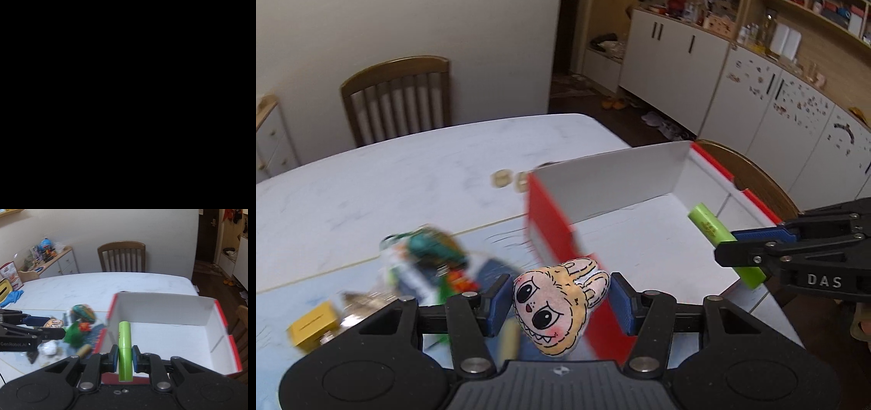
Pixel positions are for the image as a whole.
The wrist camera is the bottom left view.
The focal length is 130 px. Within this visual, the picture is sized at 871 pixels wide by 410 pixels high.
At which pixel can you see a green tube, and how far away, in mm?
[125, 350], 132 mm

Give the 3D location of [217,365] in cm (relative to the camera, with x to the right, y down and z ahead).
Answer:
(22.4, 12.9, 23.3)

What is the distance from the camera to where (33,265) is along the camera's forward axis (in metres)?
0.925

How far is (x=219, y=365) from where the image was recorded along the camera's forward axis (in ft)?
0.725

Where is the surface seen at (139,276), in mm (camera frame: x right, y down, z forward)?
(71, -155, 602)

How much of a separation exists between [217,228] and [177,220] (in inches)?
78.46

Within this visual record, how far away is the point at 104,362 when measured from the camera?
91 mm

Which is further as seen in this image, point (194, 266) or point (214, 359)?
point (194, 266)

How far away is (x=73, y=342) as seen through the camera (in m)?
0.331

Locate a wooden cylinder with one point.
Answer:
[83,350]

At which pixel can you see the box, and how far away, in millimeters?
[163,306], 339 millimeters

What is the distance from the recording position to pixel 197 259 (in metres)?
2.405

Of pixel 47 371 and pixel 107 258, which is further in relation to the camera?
pixel 107 258

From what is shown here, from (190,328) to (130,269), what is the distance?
3.362 feet

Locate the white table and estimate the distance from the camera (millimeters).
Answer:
[93, 285], 584 millimeters

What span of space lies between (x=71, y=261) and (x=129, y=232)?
2.185ft

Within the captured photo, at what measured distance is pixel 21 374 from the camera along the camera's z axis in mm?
277

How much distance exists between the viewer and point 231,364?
17.5cm

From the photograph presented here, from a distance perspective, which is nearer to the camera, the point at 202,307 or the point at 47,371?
the point at 47,371

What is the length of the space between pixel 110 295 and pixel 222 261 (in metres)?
2.796

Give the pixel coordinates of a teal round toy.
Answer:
(83, 312)

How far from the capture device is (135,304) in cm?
34.8
